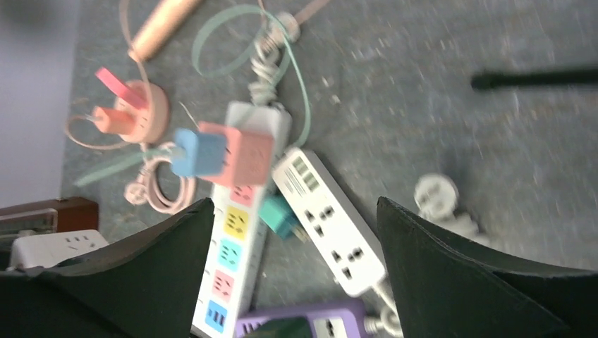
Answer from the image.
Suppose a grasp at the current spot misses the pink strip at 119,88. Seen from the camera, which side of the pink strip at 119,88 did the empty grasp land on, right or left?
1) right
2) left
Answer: 1
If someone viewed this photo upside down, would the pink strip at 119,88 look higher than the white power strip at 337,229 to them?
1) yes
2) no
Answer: 2
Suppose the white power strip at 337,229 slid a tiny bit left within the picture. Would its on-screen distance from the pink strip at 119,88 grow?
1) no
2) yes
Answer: 1
